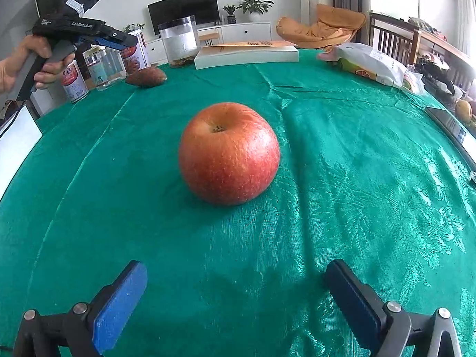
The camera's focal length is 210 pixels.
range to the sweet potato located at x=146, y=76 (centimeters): 31
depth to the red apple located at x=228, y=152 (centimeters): 11
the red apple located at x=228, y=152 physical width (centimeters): 6
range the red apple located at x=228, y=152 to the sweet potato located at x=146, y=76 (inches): 13
